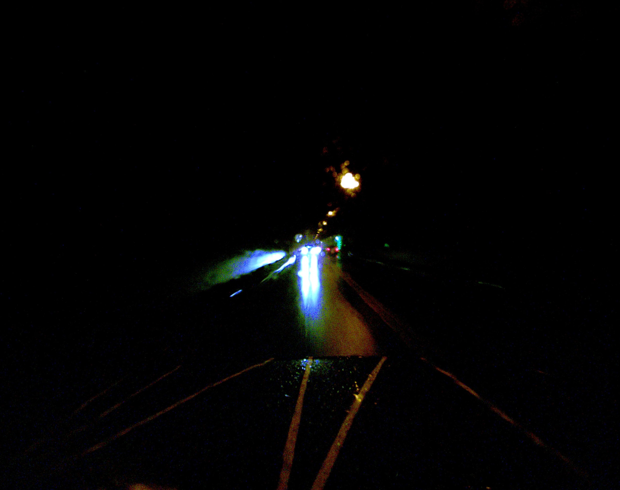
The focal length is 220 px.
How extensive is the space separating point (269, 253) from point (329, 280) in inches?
363

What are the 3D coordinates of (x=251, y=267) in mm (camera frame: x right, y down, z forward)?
(-3427, 1135, 12601)

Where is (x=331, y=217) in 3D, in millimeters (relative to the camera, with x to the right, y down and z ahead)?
(2470, -3694, 26622)

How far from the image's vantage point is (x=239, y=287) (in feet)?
27.2

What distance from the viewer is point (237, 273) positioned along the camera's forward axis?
10.2m

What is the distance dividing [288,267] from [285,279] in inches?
234

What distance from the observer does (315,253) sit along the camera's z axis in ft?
119

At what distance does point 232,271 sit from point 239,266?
1094 millimetres

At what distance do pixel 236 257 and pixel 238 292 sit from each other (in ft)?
11.1

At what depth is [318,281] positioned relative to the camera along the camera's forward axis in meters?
10.1

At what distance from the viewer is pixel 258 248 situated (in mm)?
14809

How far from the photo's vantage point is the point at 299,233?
53.7 m

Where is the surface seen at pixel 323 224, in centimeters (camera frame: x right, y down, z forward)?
(197, -383, 3610)

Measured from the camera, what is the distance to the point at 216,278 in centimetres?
802

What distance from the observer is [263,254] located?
51.7 feet

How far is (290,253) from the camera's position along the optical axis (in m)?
34.9

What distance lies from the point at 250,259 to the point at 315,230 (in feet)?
128
